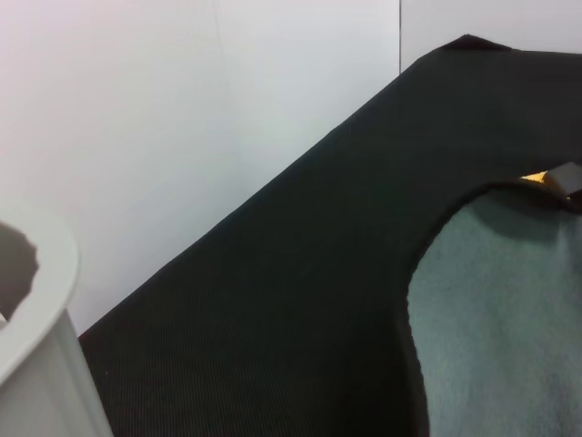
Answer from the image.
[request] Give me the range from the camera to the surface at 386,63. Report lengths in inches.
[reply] 33.6 in
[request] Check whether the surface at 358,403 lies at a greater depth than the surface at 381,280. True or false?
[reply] false
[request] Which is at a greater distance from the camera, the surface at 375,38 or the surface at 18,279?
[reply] the surface at 375,38
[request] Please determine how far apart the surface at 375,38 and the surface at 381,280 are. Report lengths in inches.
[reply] 19.7 in
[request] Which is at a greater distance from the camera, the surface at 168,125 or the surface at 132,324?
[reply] the surface at 168,125
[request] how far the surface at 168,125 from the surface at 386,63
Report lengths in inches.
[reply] 18.1 in
